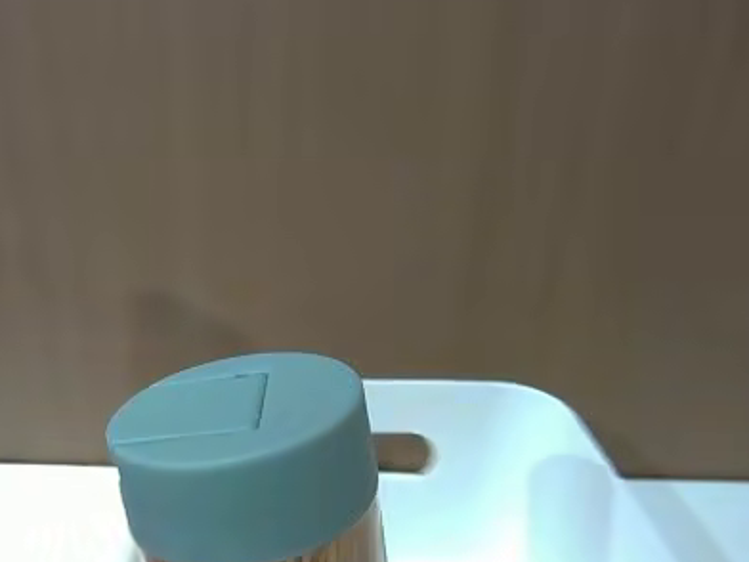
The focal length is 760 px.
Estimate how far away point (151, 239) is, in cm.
42.9
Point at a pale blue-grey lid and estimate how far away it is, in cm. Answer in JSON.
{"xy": [243, 457], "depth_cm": 11.1}
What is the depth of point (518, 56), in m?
0.37
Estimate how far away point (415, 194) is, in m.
0.41
